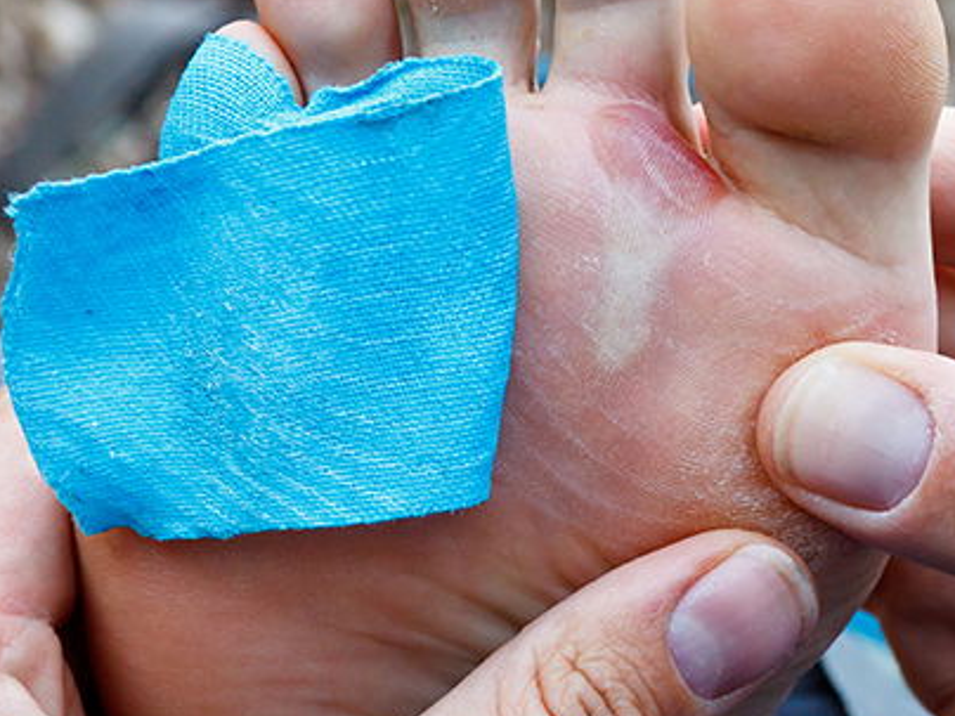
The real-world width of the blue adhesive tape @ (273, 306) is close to 2 inches.
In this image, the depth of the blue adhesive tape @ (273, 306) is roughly 11 inches.
